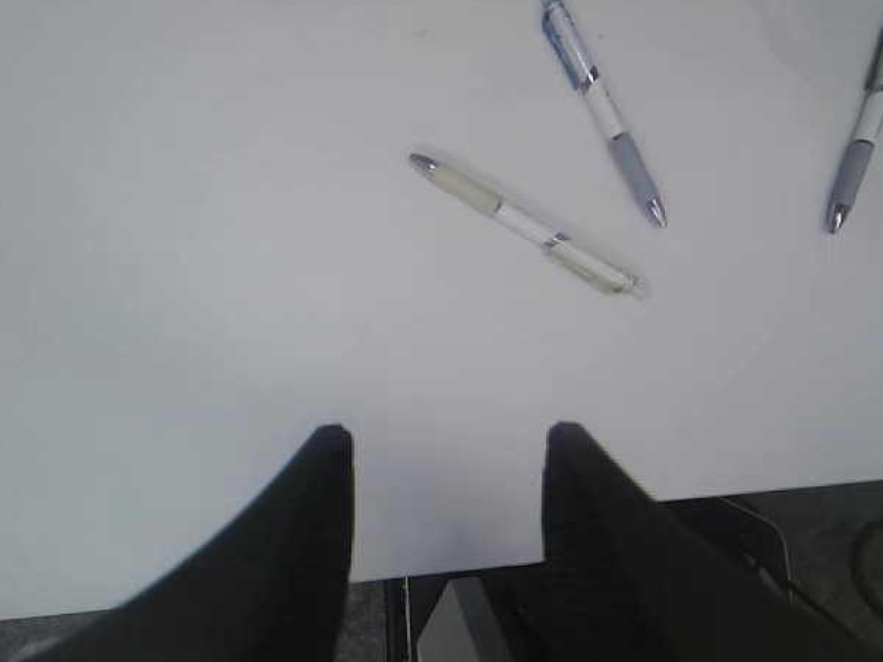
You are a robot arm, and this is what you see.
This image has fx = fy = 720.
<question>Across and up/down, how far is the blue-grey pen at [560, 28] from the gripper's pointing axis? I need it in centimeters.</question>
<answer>6.3 right, then 6.3 up</answer>
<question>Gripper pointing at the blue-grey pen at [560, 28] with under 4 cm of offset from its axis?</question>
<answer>No.</answer>
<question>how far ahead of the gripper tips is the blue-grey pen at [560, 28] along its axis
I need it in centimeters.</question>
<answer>31.4</answer>
